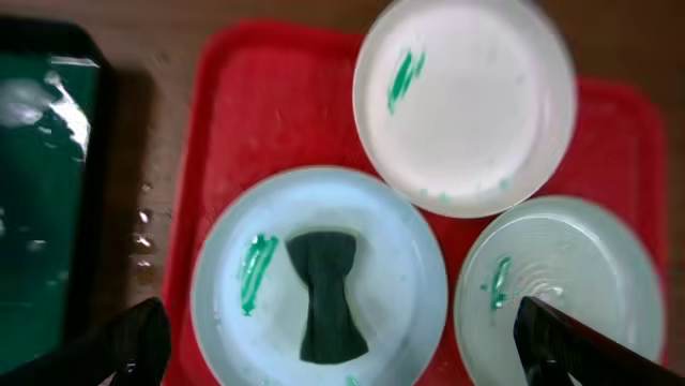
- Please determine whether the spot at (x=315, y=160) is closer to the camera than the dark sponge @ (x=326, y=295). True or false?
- False.
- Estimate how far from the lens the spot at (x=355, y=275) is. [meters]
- 0.275 meters.
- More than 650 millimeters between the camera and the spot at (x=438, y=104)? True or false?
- False.
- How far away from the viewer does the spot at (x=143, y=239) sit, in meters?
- 0.260 meters.
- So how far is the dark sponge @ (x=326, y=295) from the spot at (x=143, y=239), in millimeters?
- 144 millimeters.
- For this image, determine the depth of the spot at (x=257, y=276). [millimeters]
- 264 millimeters.
